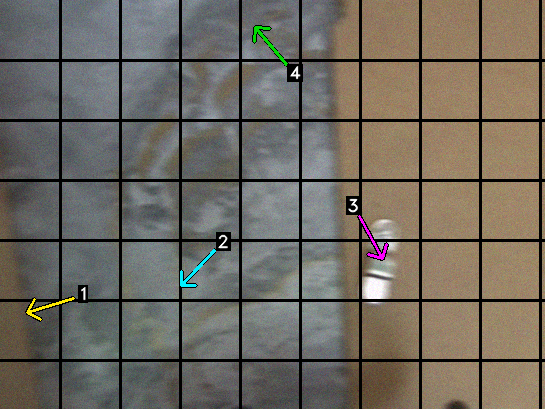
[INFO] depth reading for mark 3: 102 mm.
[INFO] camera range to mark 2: 100 mm.
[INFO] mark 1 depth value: 97 mm.
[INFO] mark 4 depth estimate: 104 mm.
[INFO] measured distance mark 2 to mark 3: 56 mm.
